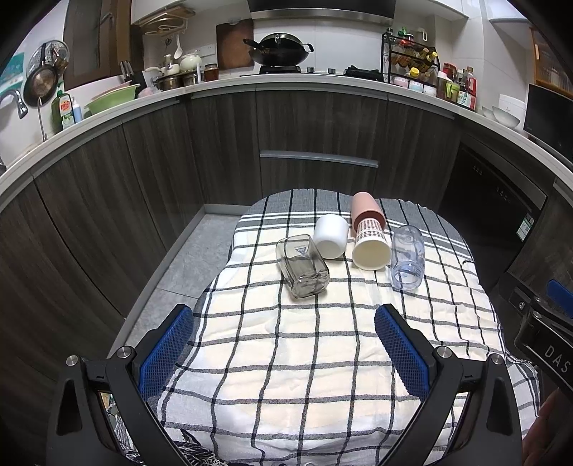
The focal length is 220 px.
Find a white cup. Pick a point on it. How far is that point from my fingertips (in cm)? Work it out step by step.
Where the fingertips would meet: pixel (283, 300), depth ≈ 13.1 cm
White cup: pixel (331, 230), depth ≈ 39.2 cm
Ahead = object depth − fingertip depth = 39.2 − 13.1 = 26.1 cm
Right of the fingertips ≈ 8.6 cm
Down from the fingertips ≈ -5.8 cm
Total distance = √(ahead² + right² + down²) = √(26.1² + 8.6² + (-5.8)²) = 28.1 cm
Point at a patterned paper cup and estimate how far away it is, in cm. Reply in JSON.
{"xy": [372, 253], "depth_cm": 37.5}
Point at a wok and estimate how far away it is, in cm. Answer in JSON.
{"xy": [265, 55], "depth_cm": 83.2}
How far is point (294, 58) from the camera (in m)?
0.867
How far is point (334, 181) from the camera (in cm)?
107.3
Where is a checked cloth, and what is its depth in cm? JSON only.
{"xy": [275, 379], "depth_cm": 25.4}
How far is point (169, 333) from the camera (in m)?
0.079
